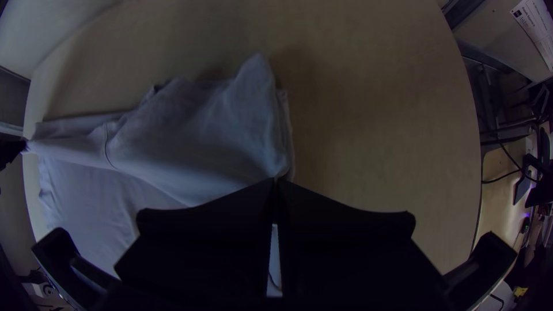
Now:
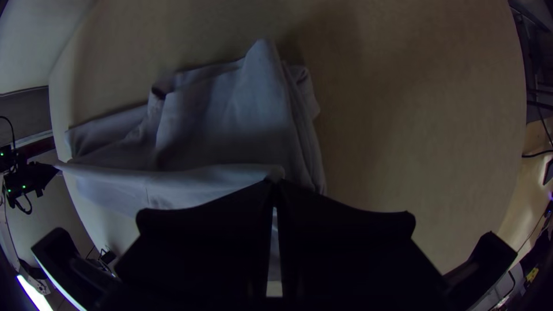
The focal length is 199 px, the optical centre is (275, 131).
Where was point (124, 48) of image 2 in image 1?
[118, 55]
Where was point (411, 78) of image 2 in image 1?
[368, 104]
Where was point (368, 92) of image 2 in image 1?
[332, 114]
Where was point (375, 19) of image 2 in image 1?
[340, 58]
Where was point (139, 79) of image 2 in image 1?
[127, 85]
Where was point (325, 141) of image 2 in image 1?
[294, 156]
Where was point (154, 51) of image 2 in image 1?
[147, 63]
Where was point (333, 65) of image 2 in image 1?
[303, 92]
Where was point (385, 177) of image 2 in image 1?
[350, 191]
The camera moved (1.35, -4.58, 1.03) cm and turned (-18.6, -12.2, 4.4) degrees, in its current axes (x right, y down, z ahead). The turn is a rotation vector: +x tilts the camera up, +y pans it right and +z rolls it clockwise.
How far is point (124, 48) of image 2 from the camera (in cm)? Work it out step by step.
Same point in image 1: (118, 55)
Lens distortion: too large to triangulate
Depth by eye ≈ 18.8 cm
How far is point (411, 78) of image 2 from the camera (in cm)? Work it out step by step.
Same point in image 1: (368, 104)
Lens distortion: too large to triangulate
Depth by eye ≈ 13.1 cm
